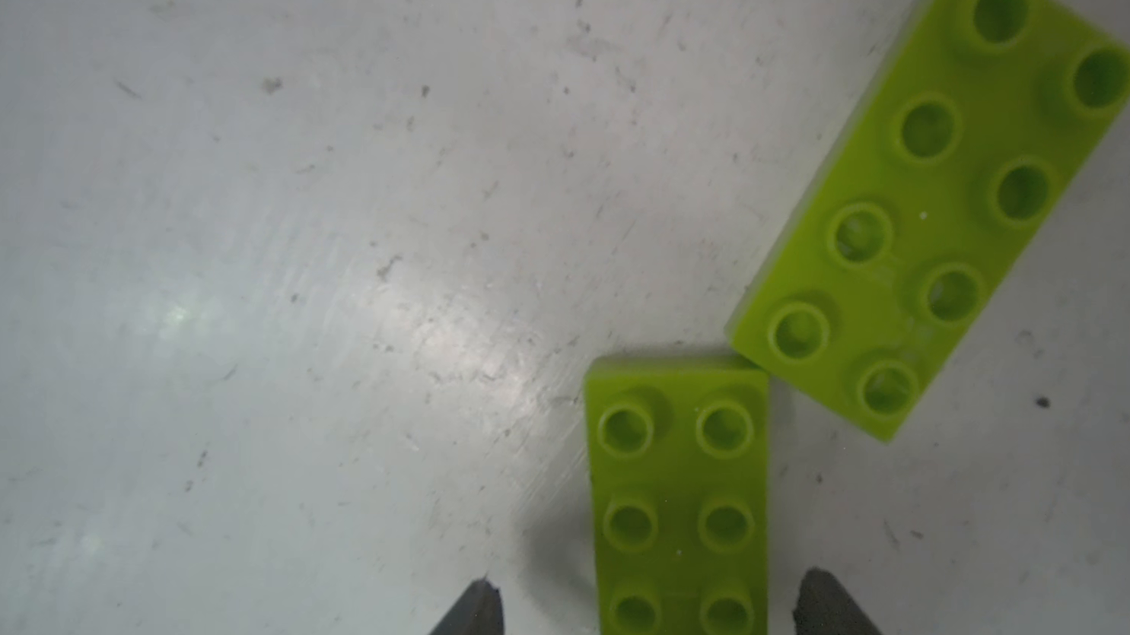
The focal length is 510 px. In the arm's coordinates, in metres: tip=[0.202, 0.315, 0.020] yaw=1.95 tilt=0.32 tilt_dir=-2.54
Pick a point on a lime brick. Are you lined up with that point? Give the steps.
Lime brick: at (679, 536)
Where the gripper would land: (620, 595)
Gap right in the picture ≈ 0.009 m
Gap up in the picture ≈ 0.015 m
Picture right, in the arm's axes = (cos(yaw), sin(yaw)) = (cos(1.95), sin(1.95)) = (-0.370, 0.929)
Picture up, in the arm's axes = (-sin(yaw), cos(yaw)) = (-0.929, -0.370)
Move = gap right × picture right + gap up × picture up = 0.009 × (-0.370, 0.929) + 0.015 × (-0.929, -0.370) = (-0.017, 0.003) m
Target = tip + move = (0.202, 0.315) + (-0.017, 0.003) = (0.185, 0.318) m
Distance to move = √((-0.017)² + 0.003²) = 0.017 m
Lined up (within 0.02 m)? 0.017 < 0.02, so yes
